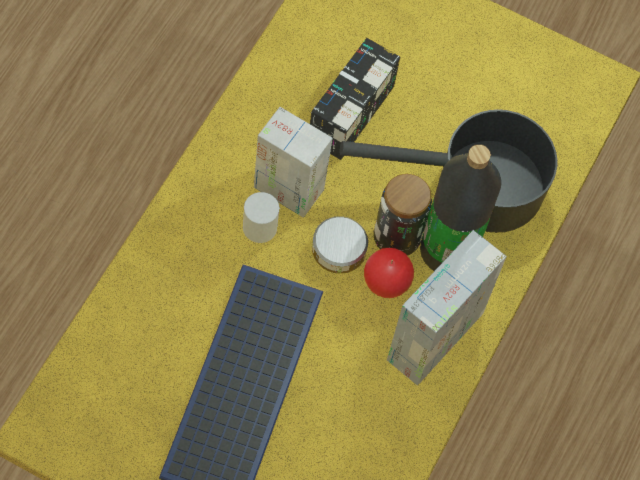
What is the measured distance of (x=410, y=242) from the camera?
2567 mm

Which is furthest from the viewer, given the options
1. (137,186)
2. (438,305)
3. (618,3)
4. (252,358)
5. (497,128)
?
(618,3)

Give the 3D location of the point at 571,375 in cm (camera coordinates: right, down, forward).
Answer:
(51.0, 27.5, 343.1)

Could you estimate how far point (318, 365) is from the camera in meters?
2.528

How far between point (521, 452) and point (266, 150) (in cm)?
110.8

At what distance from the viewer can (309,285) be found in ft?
8.477

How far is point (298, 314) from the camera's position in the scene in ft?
8.344

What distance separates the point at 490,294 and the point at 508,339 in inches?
37.73

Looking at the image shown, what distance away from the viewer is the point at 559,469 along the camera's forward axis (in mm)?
3342

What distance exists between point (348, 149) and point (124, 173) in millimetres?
1103

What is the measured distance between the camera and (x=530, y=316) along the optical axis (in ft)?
11.421

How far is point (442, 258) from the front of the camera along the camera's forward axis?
2.560 metres

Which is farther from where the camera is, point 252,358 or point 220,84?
point 220,84

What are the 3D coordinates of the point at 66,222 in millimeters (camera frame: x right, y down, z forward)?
(-524, -36, 3497)

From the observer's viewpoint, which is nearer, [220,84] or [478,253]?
[478,253]

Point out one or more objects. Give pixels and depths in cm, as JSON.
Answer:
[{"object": "box", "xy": [445, 307], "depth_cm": 235.6}, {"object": "can", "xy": [339, 244], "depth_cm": 257.9}]

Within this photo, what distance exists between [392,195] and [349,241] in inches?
5.00

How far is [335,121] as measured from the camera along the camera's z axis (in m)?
2.603
